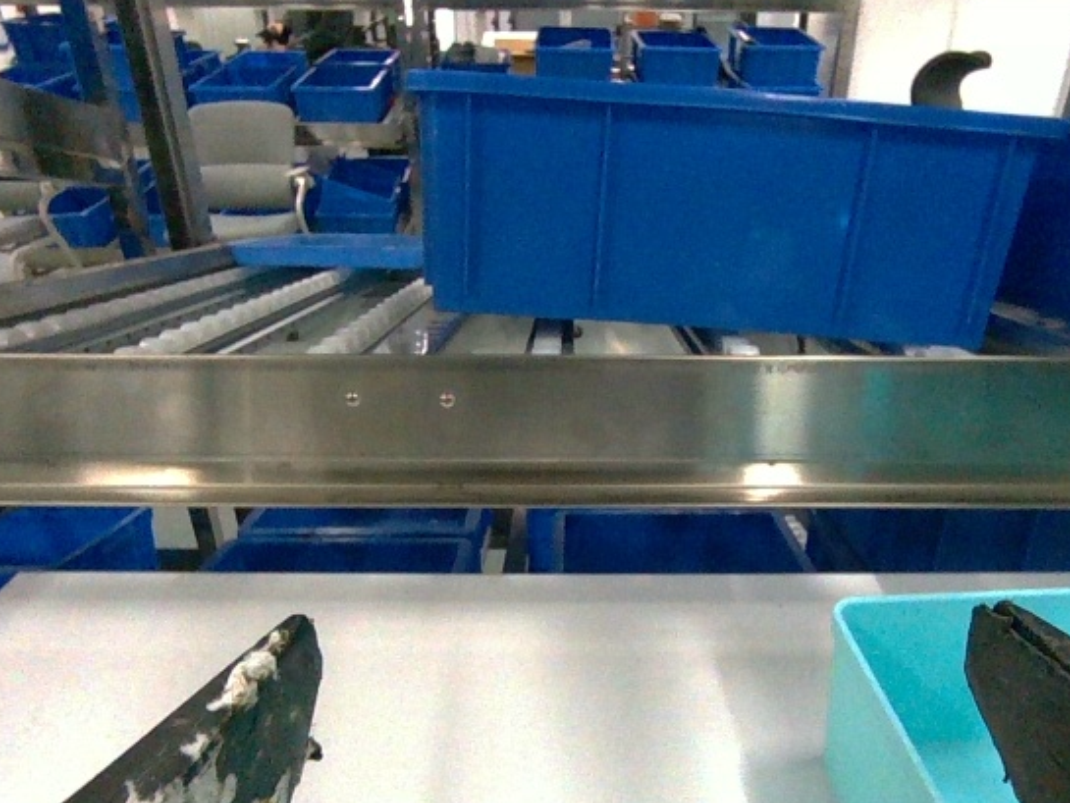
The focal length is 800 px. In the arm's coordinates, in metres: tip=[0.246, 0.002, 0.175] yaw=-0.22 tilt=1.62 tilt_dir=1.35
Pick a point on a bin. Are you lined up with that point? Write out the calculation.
Bin: pixel (900, 760)
Where the gripper would land if lowered vertically: below the image
Gap right in the image ~ 0.118 m
Gap up in the image ~ 0.144 m
Image right, in the arm's axes = (cos(yaw), sin(yaw)) = (cos(-0.22), sin(-0.22)) = (0.976, -0.218)
Image up, in the arm's axes = (-sin(yaw), cos(yaw)) = (0.218, 0.976)
Move = gap right * image right + gap up * image up = 0.118 * (0.976, -0.218) + 0.144 * (0.218, 0.976) = (0.147, 0.115) m
Goal = tip + move = (0.246, 0.002) + (0.147, 0.115) = (0.393, 0.117) m
Distance to move = sqrt(0.147**2 + 0.115**2) = 0.187 m
Lined up (within 0.02 m)? 0.187 >= 0.02, so no
